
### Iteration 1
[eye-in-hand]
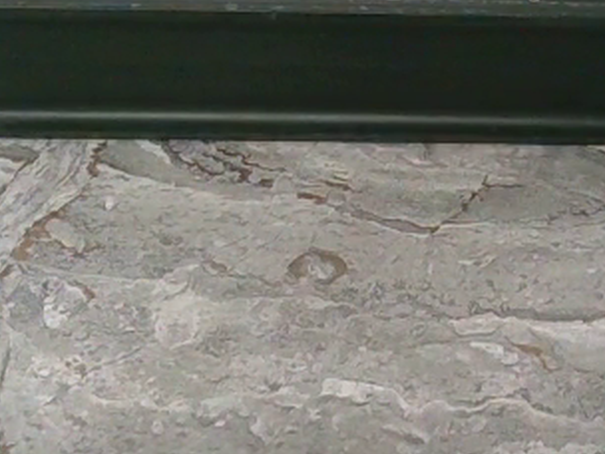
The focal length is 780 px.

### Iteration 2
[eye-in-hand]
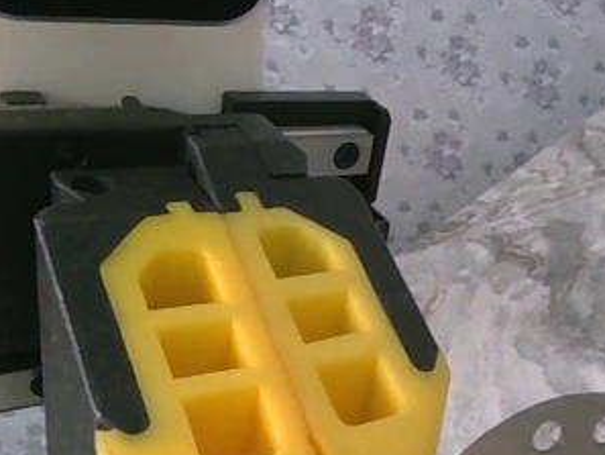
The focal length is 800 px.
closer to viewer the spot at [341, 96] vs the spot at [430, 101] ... the spot at [341, 96]
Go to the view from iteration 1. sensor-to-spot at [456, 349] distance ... 181 mm
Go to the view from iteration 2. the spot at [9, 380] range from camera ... 147 mm

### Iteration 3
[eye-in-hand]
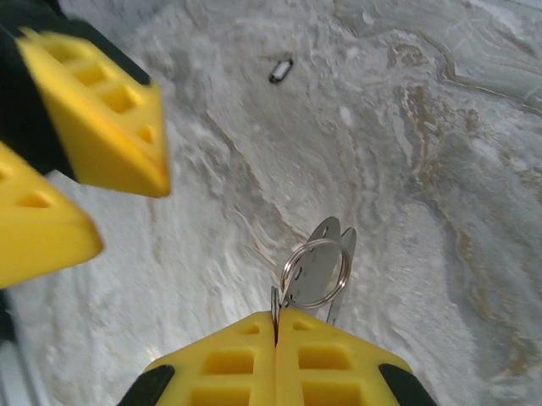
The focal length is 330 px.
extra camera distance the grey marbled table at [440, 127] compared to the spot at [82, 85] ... 268 mm
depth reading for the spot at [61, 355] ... 353 mm
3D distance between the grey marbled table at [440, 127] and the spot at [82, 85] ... 369 mm

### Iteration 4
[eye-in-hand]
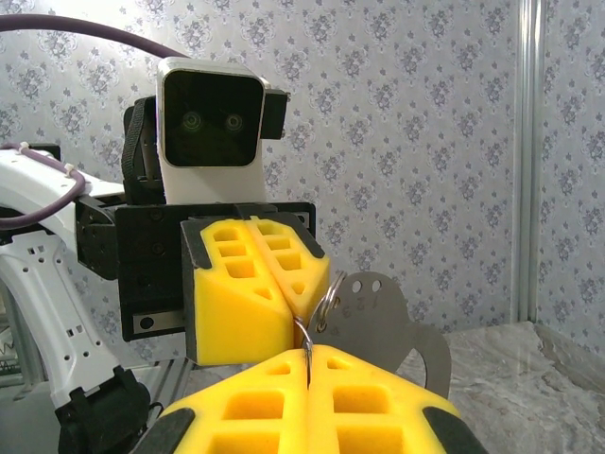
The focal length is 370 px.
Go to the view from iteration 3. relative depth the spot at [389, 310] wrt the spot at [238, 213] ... -81 mm
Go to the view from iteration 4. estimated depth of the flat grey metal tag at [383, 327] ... 118 mm
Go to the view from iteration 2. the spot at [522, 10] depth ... 734 mm
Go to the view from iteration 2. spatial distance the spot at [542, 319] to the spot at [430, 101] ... 292 mm
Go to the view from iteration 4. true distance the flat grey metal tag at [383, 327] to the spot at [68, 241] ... 299 mm
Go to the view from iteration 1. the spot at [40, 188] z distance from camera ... 224 mm
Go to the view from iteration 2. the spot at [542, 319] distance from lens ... 511 mm
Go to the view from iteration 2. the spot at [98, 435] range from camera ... 93 mm
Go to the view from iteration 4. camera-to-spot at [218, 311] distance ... 119 mm
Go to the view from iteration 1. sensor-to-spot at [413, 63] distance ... 212 mm
